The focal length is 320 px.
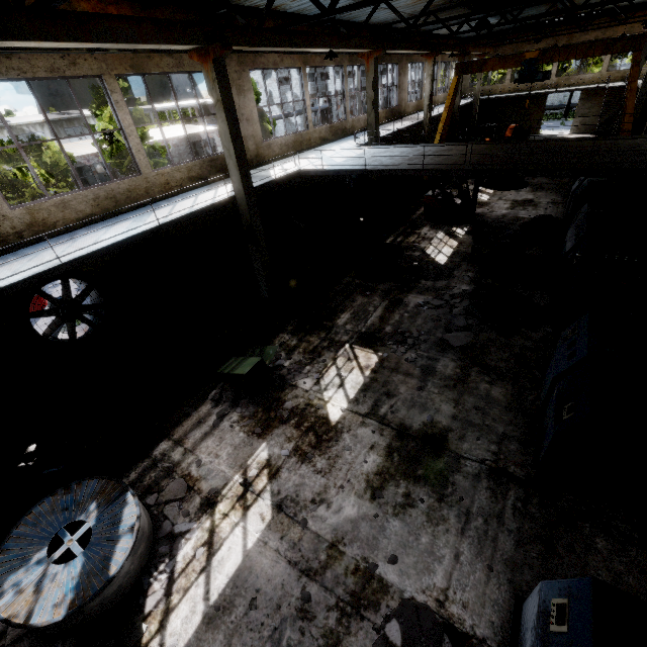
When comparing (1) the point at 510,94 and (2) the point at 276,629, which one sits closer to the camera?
(2) the point at 276,629

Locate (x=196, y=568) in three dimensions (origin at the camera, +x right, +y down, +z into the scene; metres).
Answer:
(-2.22, 4.30, 5.67)

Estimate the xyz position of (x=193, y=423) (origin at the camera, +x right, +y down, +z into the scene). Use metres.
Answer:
(-3.34, 2.56, 8.32)

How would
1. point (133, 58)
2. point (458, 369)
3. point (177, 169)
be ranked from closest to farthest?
point (458, 369)
point (133, 58)
point (177, 169)

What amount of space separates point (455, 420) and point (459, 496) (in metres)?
1.80

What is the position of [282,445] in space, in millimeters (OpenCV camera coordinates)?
(-947, 2818, 7484)

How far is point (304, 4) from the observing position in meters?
13.4

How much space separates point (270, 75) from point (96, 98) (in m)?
34.5

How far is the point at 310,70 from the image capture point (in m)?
48.2

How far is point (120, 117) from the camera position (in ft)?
31.9

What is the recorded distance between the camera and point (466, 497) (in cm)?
610

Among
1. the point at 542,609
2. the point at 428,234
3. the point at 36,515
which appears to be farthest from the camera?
the point at 428,234

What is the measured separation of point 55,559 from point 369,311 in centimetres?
961

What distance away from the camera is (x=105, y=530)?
17.8 ft

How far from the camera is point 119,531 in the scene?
5418 mm

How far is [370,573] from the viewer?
532 centimetres

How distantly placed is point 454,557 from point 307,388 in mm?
4817

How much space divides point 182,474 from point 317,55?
1935 cm

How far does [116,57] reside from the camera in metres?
9.30

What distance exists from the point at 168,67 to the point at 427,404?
42.9ft

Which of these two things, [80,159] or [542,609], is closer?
[542,609]

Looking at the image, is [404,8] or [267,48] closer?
[267,48]

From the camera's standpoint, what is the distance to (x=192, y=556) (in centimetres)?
583
